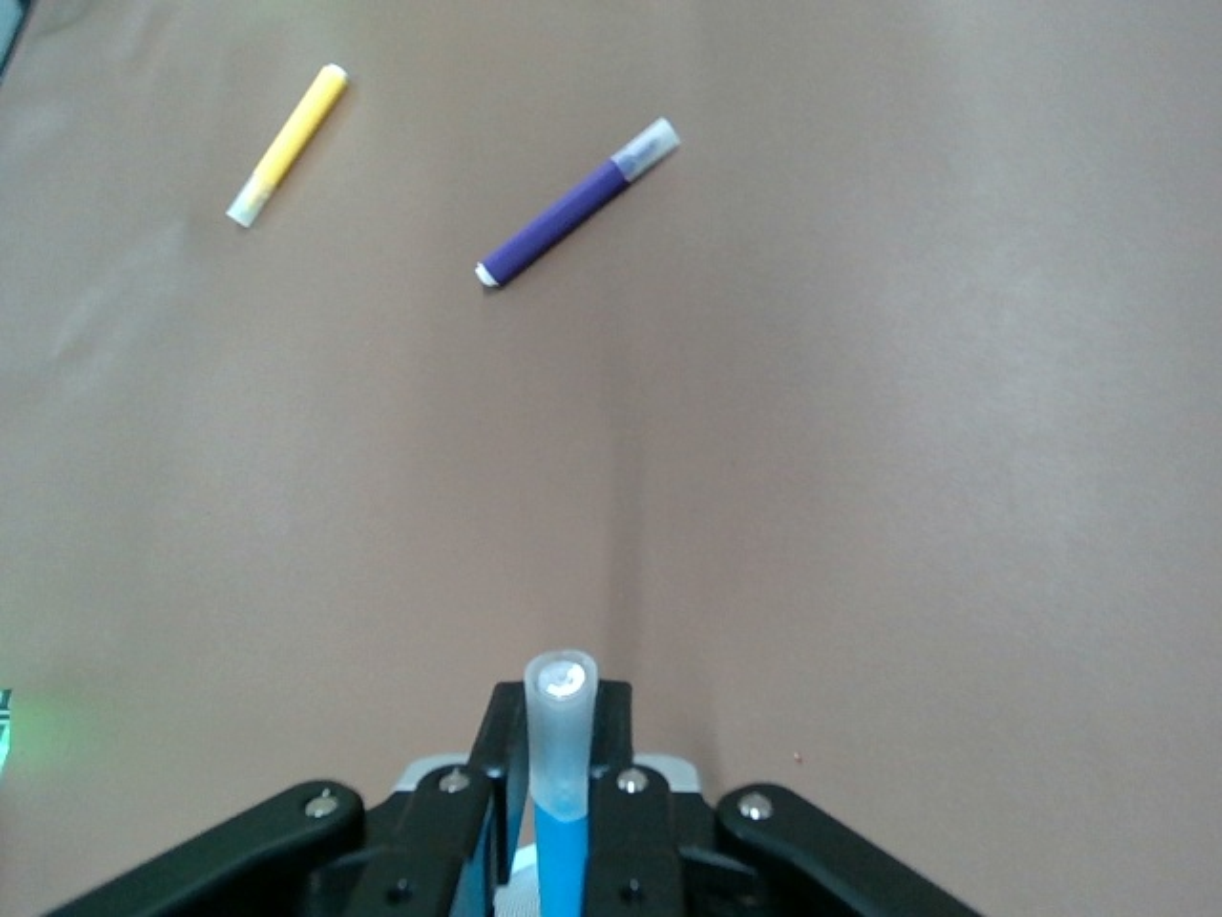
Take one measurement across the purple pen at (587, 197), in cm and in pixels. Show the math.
Actual size ≈ 13.4 cm
Edges: (481, 282), (673, 129)
Size in the image = √((673 − 481)² + (282 − 129)²) = 246 px
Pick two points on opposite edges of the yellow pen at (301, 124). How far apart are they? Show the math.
Actual size ≈ 13.3 cm
Edges: (237, 223), (340, 67)
Size in the image = √((340 − 237)² + (223 − 67)²) = 187 px
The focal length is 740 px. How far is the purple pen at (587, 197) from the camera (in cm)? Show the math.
Depth = focal length × actual size ÷ size in the image = 740 × 13.4 ÷ 246 = 40.3 cm
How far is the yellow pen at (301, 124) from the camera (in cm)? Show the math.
Depth = focal length × actual size ÷ size in the image = 740 × 13.3 ÷ 187 = 52.6 cm
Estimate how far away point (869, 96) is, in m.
0.364
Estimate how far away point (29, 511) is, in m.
0.519
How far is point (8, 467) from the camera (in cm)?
54.4
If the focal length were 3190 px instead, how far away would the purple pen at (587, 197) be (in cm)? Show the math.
Depth = focal length × actual size ÷ size in the image = 3190 × 13.4 ÷ 246 = 173.8 cm
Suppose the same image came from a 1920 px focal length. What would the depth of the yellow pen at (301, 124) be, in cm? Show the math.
Depth = focal length × actual size ÷ size in the image = 1920 × 13.3 ÷ 187 = 136.6 cm
